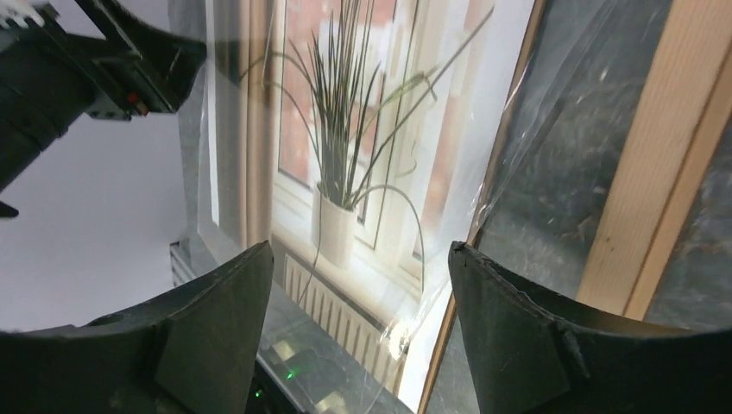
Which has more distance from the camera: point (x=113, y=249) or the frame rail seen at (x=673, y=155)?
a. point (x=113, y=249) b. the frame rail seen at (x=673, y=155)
a
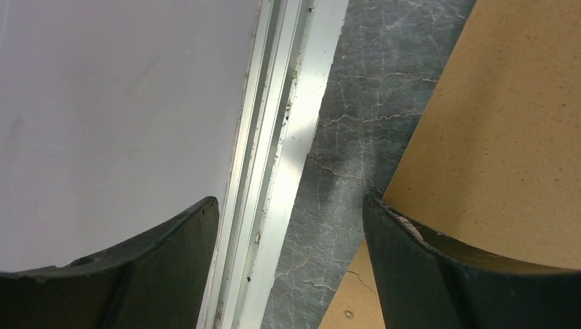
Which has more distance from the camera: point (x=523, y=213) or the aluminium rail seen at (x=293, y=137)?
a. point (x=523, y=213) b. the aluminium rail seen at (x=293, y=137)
b
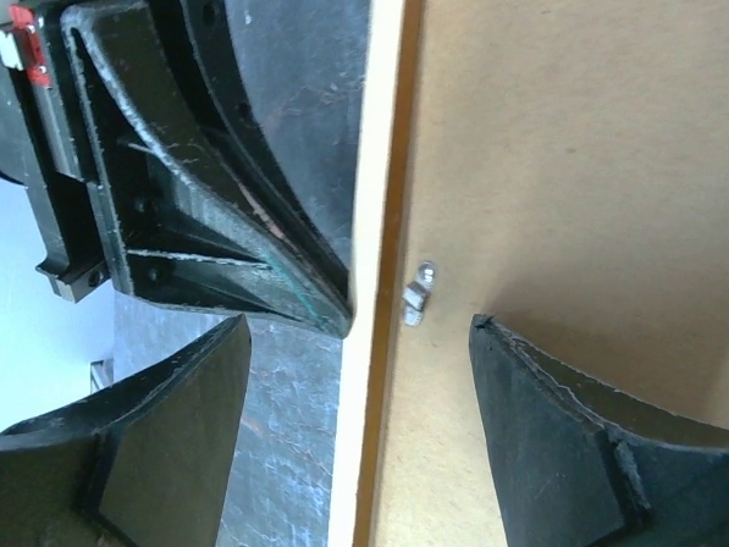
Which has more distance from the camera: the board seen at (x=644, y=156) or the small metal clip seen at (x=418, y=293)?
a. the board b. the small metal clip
b
